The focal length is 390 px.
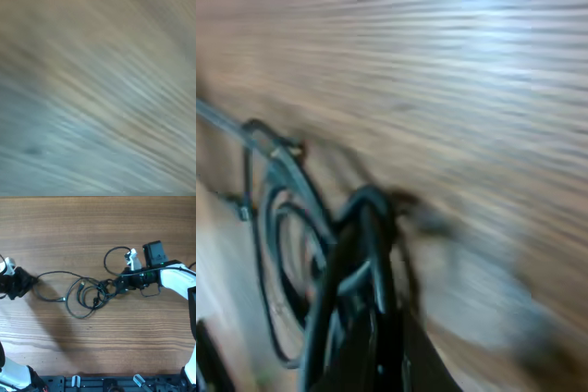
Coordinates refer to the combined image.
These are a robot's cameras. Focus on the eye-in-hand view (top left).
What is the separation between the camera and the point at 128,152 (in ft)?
0.608

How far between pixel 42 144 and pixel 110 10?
57mm

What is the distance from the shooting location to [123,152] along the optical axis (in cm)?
18.3

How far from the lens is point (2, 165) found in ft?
0.457

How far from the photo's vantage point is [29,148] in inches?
5.71

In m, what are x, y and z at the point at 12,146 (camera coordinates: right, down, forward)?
(-0.032, 0.018, 0.139)

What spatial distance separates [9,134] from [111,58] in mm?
52

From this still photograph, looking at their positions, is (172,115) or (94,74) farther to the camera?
(172,115)

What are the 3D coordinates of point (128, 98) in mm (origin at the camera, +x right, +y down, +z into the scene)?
(13, 0, 173)

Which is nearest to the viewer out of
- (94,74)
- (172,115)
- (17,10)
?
(17,10)

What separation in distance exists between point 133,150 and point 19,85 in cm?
7.5

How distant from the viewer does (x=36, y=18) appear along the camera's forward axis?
0.129 metres

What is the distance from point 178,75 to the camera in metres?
0.191

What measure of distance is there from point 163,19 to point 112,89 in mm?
37

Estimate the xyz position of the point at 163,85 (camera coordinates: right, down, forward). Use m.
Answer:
(0.029, -0.006, 0.186)

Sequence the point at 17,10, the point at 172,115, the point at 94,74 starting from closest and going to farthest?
the point at 17,10 < the point at 94,74 < the point at 172,115

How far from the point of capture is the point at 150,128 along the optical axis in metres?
0.190

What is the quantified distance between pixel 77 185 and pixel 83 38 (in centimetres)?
6.5

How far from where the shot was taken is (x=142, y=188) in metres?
0.203

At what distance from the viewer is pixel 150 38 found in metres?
0.170

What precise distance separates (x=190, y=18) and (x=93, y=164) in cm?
7.9
